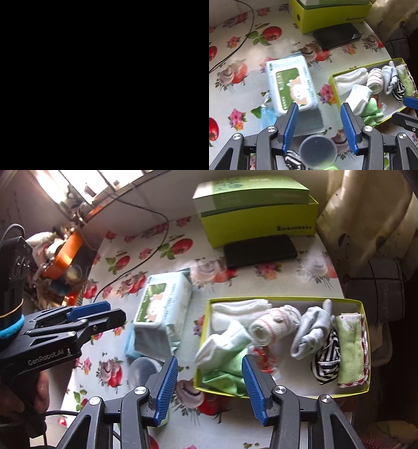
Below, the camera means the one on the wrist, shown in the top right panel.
Estimate the distance that separates the shallow yellow-green box at (331,79) and the green carton at (328,3). (in centimeters) Answer: Estimated: 21.0 cm.
Estimate the distance that separates pixel (225,68) and pixel (360,166). (in centimeters) Answer: Estimated: 46.5 cm.
Estimate the distance that separates pixel (251,103) and pixel (225,17). (in centimeters) Answer: Estimated: 37.4 cm.
Estimate the distance that separates the black flat case at (337,37) and pixel (408,38). (in centimeters) Answer: Estimated: 78.1 cm.
Estimate the distance that separates pixel (267,21) and pixel (307,93). (in centimeters) Answer: Estimated: 32.1 cm.
Less than 14 cm from the camera: is that where the shallow yellow-green box at (331,79) is? Answer yes or no. Answer: No.
How much distance separates the camera from pixel (267,21) (centimeters)? Answer: Approximately 36.6 cm.
